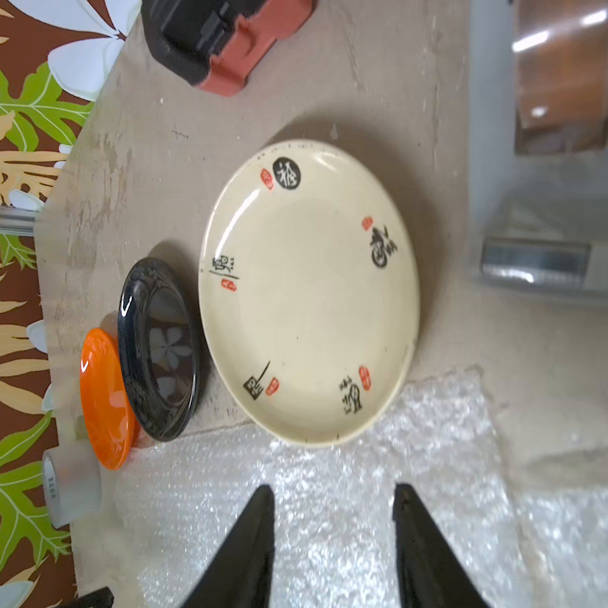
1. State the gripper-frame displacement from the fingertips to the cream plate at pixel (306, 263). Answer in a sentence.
It's 1.5 cm left, 2.0 cm up and 12.9 cm forward.
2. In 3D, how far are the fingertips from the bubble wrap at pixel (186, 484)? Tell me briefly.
Around 27.6 cm, I'd say.
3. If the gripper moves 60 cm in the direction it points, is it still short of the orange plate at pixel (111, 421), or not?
No
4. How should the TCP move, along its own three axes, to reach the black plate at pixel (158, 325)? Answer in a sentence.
Using the gripper's own axes, the move from the fingertips to the black plate at pixel (158, 325) is 15.7 cm left, 6.6 cm down and 21.2 cm forward.
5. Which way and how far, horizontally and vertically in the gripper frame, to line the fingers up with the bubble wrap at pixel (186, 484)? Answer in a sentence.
To center the bubble wrap at pixel (186, 484) on the tool axis, the gripper moves 13.3 cm left and 18.8 cm down.
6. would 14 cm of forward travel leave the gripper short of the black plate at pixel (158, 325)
Yes
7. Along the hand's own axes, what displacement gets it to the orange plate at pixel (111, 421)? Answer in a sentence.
The hand-frame displacement from the fingertips to the orange plate at pixel (111, 421) is 25.7 cm left, 20.3 cm down and 24.2 cm forward.
